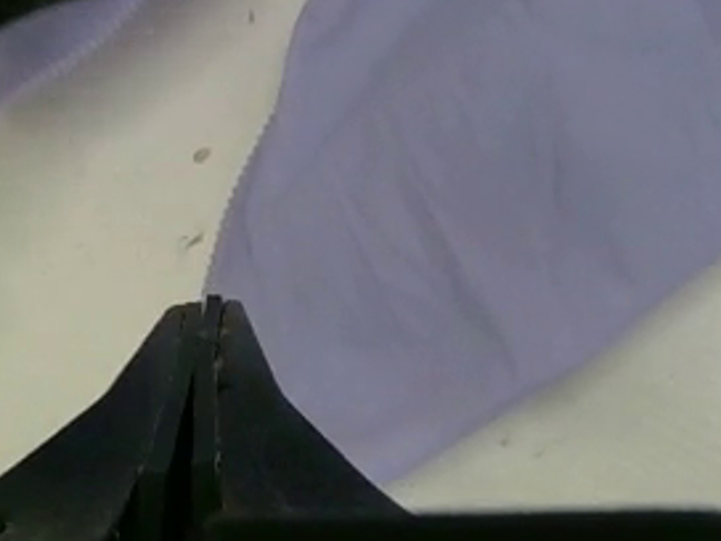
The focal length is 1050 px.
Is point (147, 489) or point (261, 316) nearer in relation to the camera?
point (147, 489)

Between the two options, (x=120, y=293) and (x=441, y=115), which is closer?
(x=441, y=115)

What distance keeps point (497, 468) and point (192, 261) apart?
107mm

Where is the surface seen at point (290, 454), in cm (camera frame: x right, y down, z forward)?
(-0.6, 1.6, 9.2)

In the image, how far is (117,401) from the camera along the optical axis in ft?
0.344

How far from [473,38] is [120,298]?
0.138 metres

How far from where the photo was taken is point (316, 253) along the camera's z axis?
0.280 meters

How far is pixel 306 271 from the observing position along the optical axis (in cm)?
28.2

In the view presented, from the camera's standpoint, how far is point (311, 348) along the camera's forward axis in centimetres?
28.3

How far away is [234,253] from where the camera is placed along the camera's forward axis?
11.80 inches

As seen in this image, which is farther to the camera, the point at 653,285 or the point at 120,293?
the point at 120,293

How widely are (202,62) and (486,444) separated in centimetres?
14.5

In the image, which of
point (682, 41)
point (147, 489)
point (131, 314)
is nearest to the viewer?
point (147, 489)

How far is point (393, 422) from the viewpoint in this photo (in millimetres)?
270

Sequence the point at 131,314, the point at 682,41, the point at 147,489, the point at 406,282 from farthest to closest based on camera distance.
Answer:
the point at 131,314
the point at 406,282
the point at 682,41
the point at 147,489

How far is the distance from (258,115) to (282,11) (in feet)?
0.111

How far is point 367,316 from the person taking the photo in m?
0.273

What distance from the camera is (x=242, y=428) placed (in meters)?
0.098

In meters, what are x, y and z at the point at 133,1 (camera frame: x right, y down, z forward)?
(-0.062, -0.073, 0.277)

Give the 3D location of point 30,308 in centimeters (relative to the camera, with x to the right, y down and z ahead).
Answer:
(-10.7, 1.3, 33.1)

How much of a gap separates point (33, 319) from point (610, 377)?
0.177 m

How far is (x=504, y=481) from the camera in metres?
0.281

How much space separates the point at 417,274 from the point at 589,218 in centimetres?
4.4
